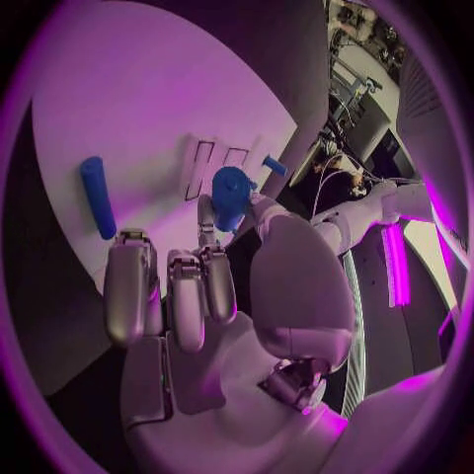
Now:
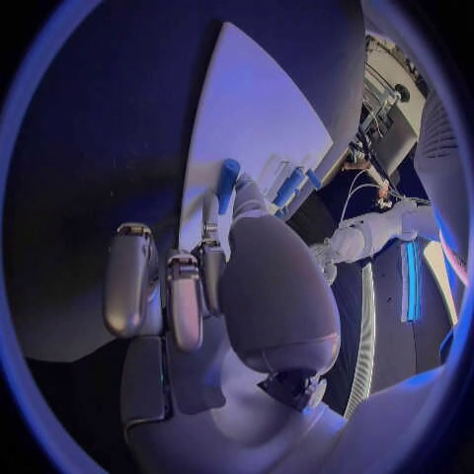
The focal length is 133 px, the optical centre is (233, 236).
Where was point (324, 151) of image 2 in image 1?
[288, 136]
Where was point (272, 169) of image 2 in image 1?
[189, 157]
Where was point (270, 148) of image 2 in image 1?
[175, 127]
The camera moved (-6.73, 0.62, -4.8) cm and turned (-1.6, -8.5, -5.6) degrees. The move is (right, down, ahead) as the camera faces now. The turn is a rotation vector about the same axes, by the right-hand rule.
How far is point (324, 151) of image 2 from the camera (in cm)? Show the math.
Match in image 1: (288, 136)
Lens distortion: too large to triangulate
Estimated depth ≈ 26.8 cm
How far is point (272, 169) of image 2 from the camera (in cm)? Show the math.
Match in image 1: (189, 157)
Lens distortion: too large to triangulate
Estimated depth ≈ 15.9 cm
